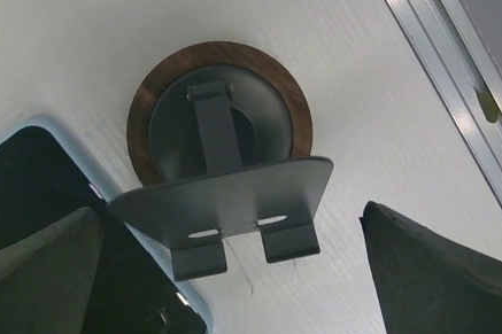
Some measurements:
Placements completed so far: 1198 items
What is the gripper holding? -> The gripper isn't holding anything.
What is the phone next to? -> The phone is next to a dark stand with a round, wood-rimmed base.
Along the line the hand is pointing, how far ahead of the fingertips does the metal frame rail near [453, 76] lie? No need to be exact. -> roughly 108 mm
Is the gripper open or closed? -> It is open.
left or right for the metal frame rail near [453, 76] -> right
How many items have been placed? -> 1198 items
